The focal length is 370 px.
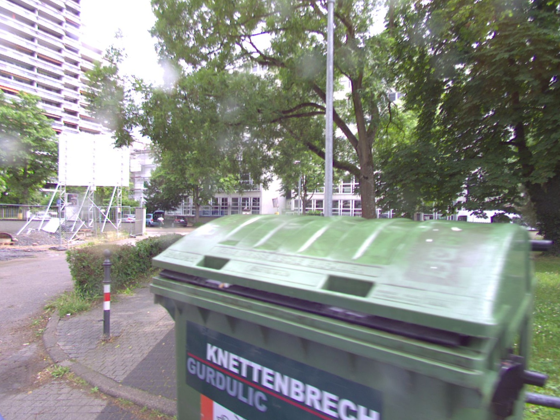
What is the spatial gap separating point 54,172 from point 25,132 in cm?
543

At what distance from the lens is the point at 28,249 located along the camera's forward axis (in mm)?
16448

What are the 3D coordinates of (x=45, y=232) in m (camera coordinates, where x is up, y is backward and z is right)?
(-1.37, -21.01, -15.78)

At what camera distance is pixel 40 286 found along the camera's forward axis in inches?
303

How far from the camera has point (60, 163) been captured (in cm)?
2801

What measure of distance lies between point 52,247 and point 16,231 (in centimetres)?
980

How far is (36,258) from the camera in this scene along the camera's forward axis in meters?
13.5

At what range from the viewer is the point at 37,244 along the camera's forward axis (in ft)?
55.9

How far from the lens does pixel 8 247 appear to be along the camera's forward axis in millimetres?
15655

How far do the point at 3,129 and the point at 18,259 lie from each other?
2159 cm

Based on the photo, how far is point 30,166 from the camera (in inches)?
1048

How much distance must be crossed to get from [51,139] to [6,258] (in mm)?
18641

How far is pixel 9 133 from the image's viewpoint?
91.8 ft

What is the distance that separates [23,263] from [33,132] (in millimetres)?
21086

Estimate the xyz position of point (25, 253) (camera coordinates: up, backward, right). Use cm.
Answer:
(-175, -1395, -1138)

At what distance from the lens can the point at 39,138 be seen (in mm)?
27015

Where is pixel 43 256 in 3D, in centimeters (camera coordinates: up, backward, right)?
(-192, -1437, -1089)
